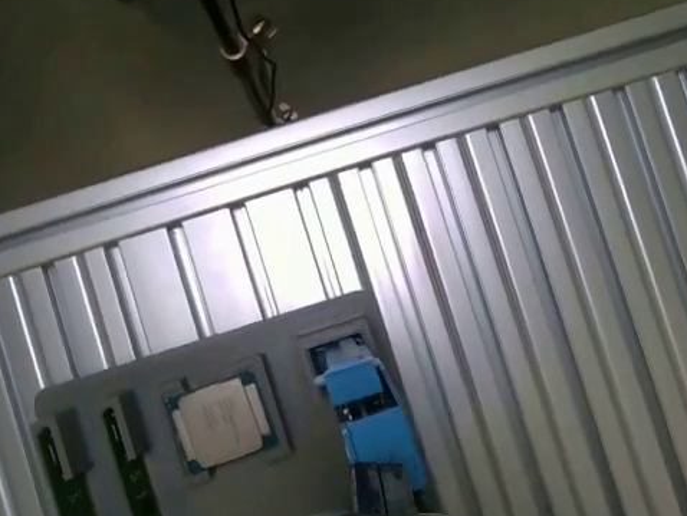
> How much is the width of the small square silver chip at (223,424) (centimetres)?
4.9 cm
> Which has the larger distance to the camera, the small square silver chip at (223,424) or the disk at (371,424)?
the small square silver chip
